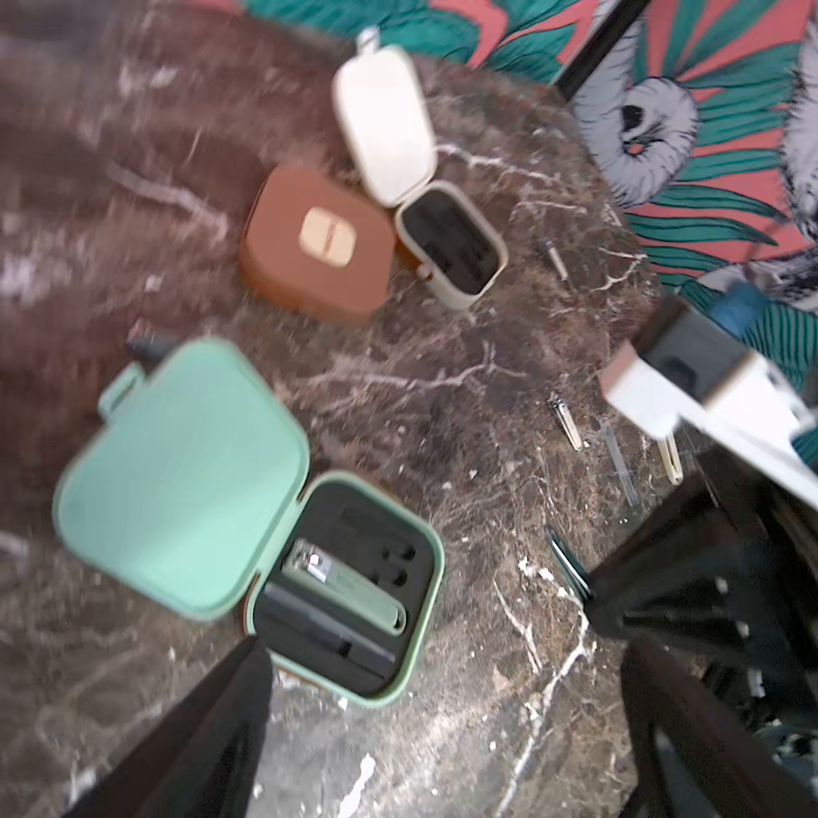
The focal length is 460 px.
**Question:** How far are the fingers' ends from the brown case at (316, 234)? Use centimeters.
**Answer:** Around 31.7 cm to the brown case at (316, 234).

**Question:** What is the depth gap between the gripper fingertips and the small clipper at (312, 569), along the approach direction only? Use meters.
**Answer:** That'd be 0.135 m.

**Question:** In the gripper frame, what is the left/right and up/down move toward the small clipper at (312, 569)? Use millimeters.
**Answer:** It's 77 mm left and 118 mm down in the gripper's frame.

